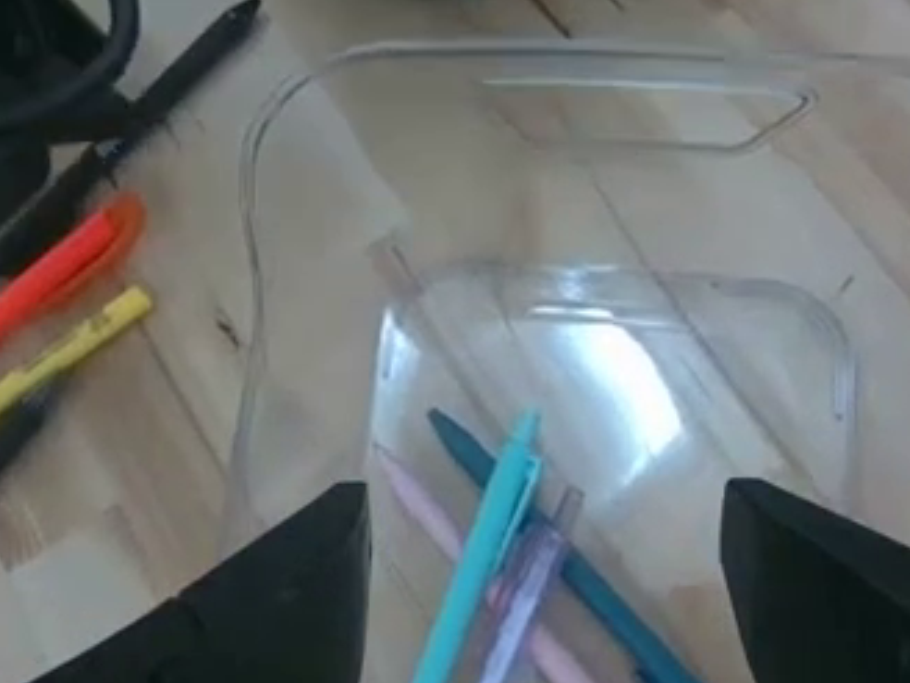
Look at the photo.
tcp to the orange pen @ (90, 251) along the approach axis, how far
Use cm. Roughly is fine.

About 21 cm, forward only.

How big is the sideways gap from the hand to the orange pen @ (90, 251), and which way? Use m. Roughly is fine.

0.14 m to the left, more or less.

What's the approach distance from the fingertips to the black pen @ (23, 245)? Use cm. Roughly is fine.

Looks like 21 cm.

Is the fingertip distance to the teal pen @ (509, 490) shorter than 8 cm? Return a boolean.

False

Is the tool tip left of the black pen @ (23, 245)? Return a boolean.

False

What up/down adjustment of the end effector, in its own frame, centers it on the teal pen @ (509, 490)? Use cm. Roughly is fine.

The gripper should go 7 cm down.

